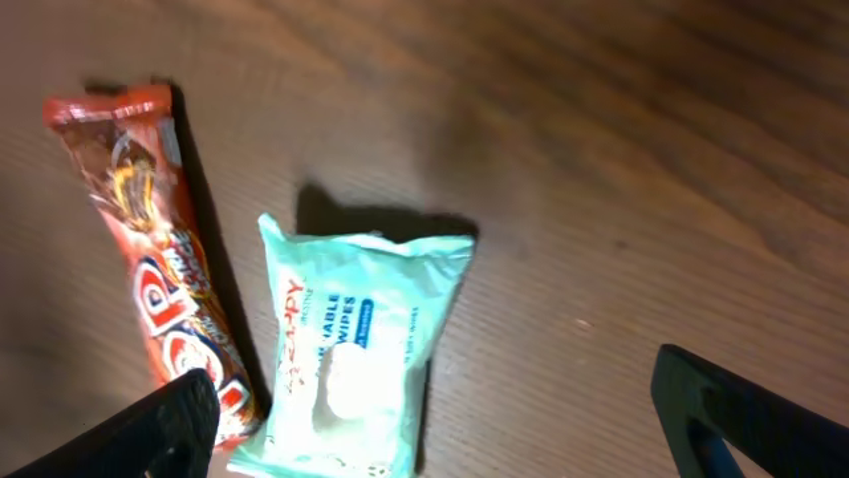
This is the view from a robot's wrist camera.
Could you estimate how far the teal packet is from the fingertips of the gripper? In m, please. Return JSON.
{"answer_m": 0.074}
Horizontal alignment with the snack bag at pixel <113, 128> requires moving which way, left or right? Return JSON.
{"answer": "left"}
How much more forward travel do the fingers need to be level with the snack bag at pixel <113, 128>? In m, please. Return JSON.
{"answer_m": 0.105}
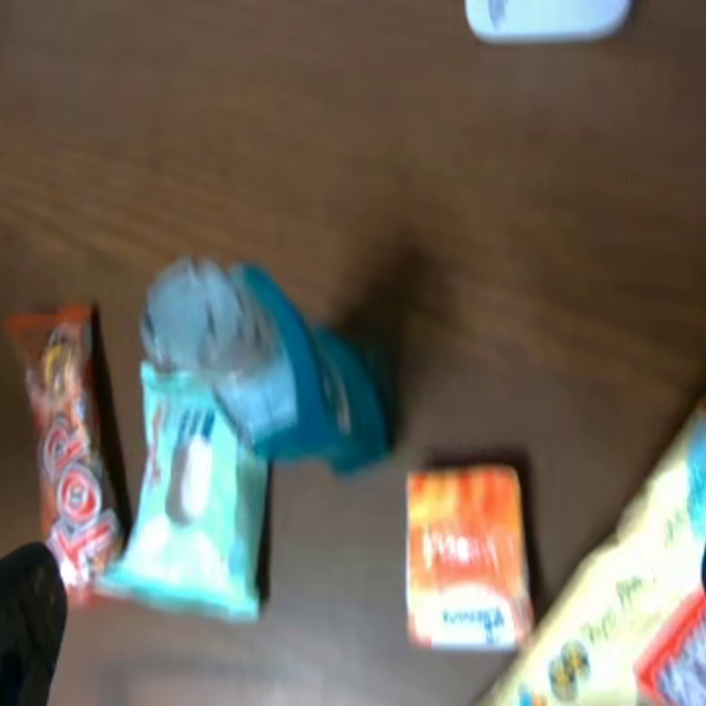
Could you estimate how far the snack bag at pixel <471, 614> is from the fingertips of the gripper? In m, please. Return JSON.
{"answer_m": 0.203}
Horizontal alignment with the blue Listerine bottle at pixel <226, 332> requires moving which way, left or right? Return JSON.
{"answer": "left"}
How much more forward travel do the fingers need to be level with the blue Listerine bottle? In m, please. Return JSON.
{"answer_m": 0.094}
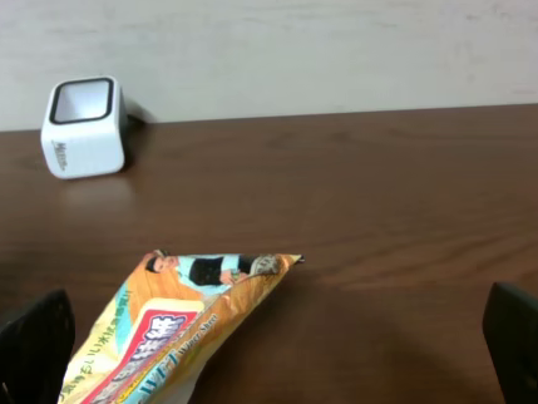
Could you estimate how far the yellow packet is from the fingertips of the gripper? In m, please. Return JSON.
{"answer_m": 0.171}
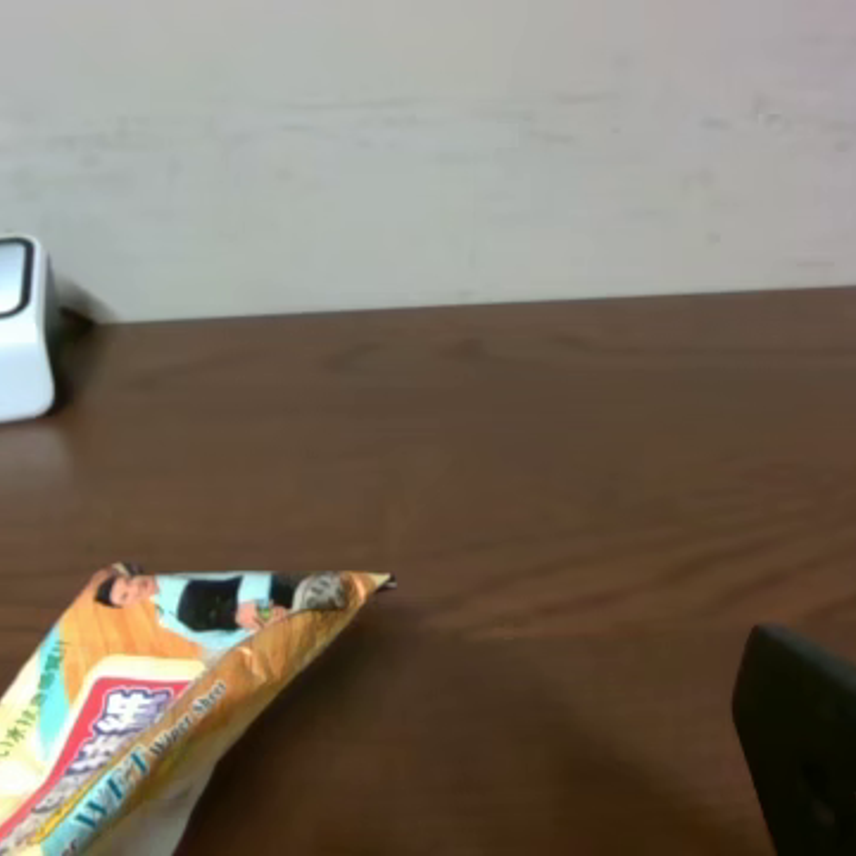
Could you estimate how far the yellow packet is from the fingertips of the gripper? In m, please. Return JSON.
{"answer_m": 0.172}
